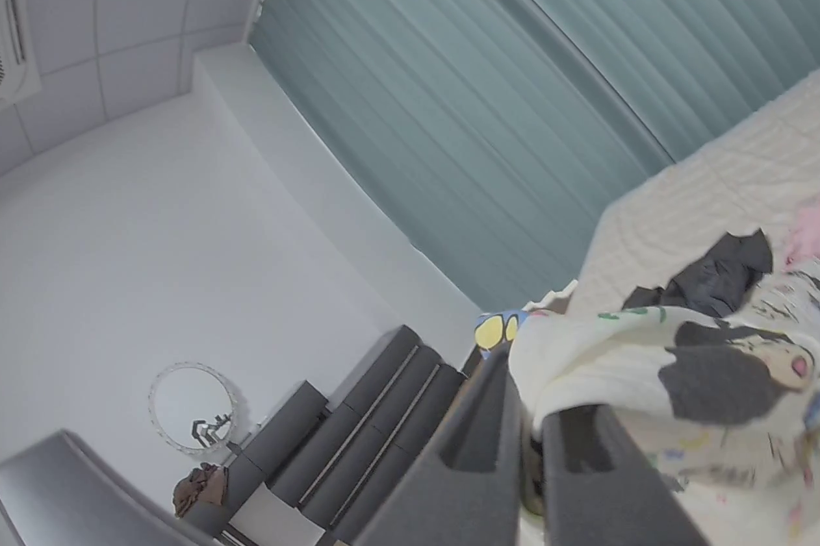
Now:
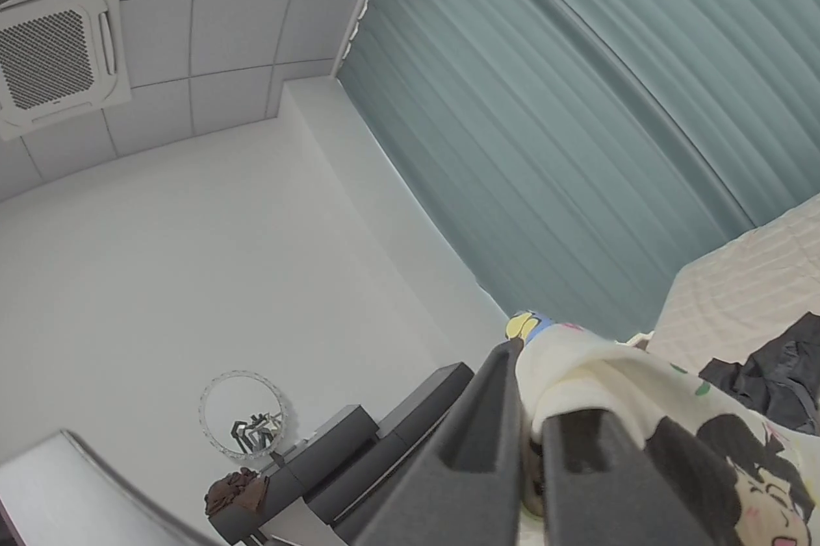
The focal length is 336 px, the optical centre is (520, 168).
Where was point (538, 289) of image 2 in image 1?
[470, 244]
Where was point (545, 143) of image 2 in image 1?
[464, 93]
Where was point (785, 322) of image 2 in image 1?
[705, 245]
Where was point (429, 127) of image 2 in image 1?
[347, 86]
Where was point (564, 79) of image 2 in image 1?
[480, 26]
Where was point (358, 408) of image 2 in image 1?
[305, 383]
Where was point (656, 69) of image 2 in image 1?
[572, 11]
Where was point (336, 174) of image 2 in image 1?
[255, 144]
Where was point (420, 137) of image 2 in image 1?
[338, 98]
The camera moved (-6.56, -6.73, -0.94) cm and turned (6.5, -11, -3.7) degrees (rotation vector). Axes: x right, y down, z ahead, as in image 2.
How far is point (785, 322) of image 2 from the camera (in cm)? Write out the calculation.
Same point in image 1: (705, 245)
Lens distortion: too large to triangulate
Depth by eye ≈ 60.7 cm
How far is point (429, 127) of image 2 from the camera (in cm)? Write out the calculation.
Same point in image 1: (347, 86)
Lens distortion: too large to triangulate
Depth by eye ≈ 213.6 cm
